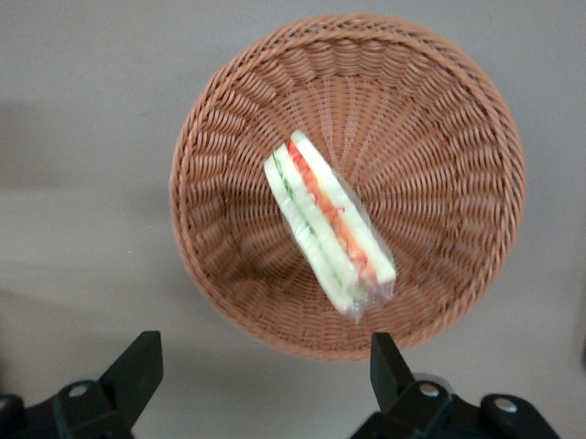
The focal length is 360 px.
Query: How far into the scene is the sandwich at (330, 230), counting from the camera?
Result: 25.6cm
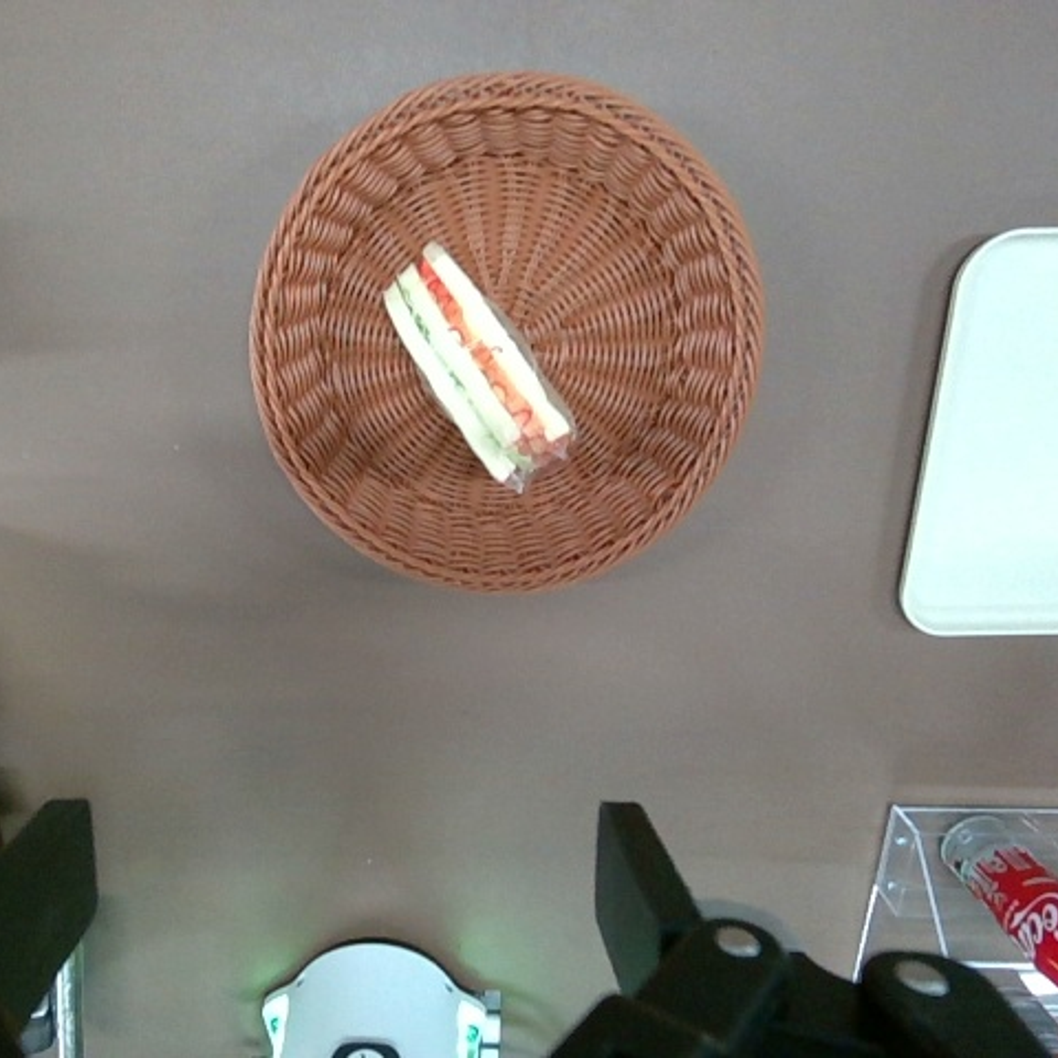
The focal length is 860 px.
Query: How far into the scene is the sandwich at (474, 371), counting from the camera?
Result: 45.7cm
